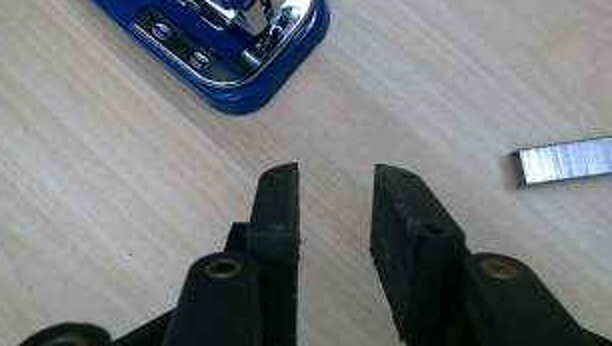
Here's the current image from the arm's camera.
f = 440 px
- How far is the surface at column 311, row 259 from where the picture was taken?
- about 14.8 centimetres
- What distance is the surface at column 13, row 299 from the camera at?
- about 14.8 centimetres
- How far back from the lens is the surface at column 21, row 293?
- about 14.9 centimetres
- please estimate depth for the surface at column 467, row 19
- about 16.0 centimetres
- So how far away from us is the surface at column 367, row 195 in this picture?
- about 15.0 centimetres
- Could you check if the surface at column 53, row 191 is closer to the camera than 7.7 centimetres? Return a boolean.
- false
